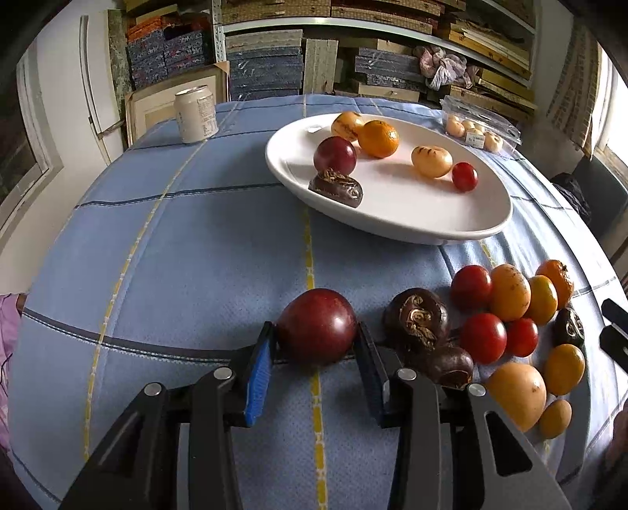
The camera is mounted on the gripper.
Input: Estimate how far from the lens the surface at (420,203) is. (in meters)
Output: 0.203 metres
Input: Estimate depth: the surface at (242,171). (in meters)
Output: 0.242 metres
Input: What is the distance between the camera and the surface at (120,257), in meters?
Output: 0.164 metres
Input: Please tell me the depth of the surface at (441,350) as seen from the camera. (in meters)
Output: 0.102 metres
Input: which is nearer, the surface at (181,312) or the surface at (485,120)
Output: The surface at (181,312)
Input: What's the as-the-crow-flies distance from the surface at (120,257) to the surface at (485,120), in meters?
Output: 0.634 metres
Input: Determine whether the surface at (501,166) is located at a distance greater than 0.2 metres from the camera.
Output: Yes
